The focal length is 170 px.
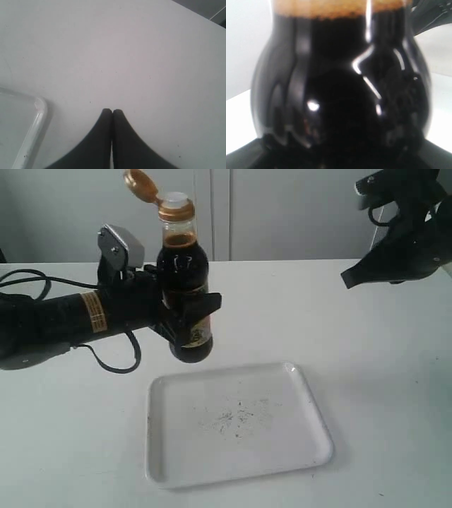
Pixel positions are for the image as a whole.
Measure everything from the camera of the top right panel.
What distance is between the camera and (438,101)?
18.73 inches

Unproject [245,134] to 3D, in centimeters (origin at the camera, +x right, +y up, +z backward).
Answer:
(-20.9, -13.0, -39.6)

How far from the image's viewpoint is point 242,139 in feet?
1.252

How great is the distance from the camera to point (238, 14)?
1.834 ft

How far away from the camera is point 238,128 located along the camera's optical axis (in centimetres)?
41.4

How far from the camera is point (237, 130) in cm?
40.8

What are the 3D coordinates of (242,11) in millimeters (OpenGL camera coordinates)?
(-309, 211, -565)

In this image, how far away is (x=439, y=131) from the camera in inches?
14.87

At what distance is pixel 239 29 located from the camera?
1.871 feet

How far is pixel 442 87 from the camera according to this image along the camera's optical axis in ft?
1.775

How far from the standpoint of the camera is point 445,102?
468 millimetres
